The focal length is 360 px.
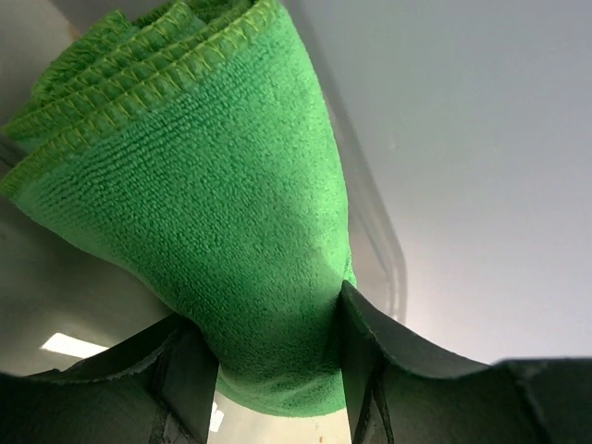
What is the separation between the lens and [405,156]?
0.174 metres

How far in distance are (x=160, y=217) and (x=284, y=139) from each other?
3.5 centimetres

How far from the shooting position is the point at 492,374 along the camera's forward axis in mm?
38

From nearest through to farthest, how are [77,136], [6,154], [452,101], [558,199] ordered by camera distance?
[77,136] < [6,154] < [452,101] < [558,199]

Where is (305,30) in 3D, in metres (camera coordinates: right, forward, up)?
(0.001, 0.138, 0.075)

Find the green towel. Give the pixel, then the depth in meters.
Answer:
(203, 184), 0.084 meters

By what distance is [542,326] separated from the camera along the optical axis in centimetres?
26.2

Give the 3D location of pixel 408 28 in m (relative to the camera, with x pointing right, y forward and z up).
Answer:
(0.037, 0.124, 0.068)

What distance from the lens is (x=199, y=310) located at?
0.099 meters

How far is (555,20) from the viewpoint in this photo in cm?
10.7

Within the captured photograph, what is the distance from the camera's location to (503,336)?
0.981 feet

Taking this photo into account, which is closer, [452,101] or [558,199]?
[452,101]

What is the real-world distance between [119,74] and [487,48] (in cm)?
11.3

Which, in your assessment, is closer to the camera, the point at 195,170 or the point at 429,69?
the point at 195,170

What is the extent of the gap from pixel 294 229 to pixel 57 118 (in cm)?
6.0

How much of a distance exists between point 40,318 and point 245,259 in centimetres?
9.2

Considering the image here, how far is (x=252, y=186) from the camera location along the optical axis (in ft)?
0.292

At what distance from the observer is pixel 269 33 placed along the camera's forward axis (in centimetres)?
8.1
